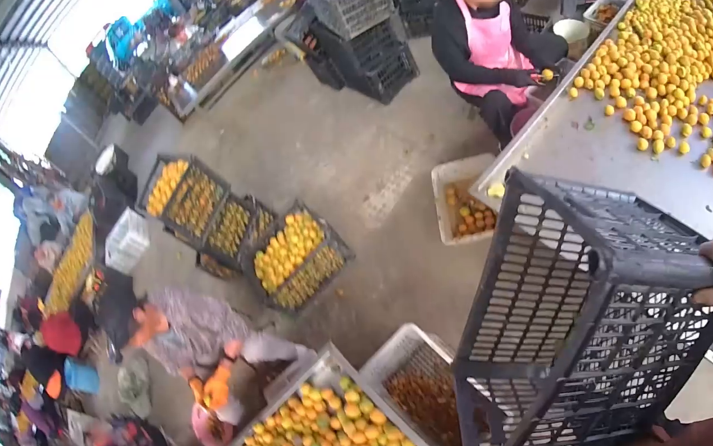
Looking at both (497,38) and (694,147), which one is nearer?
(694,147)

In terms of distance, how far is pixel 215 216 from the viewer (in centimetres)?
154.9

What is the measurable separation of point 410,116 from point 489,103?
780 millimetres

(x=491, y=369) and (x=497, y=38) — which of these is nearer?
(x=491, y=369)

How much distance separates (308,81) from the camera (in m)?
2.358

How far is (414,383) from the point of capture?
4.202 feet

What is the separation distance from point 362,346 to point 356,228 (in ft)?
1.976

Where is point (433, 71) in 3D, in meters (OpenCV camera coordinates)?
(0.459, -0.946, 1.975)

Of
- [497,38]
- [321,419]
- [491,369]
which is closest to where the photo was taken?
[491,369]

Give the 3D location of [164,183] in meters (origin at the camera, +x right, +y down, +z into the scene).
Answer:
(-0.950, -0.166, 1.486)

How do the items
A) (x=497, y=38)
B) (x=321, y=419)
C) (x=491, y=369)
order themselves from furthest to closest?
(x=497, y=38) → (x=321, y=419) → (x=491, y=369)

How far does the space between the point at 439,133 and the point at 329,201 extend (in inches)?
28.10

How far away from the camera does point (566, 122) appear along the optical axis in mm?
1061

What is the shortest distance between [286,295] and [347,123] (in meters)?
1.101

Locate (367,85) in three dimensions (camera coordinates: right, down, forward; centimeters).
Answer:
(4.7, -81.3, 195.0)

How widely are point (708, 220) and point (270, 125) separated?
8.418ft

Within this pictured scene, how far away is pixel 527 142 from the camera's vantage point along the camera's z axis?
1103 mm

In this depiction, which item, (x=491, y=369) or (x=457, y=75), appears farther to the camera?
(x=457, y=75)

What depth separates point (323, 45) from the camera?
2.058m

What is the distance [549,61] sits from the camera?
1098 mm

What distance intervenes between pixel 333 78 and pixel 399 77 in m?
0.507

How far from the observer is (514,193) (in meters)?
0.538

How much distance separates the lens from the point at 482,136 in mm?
1642
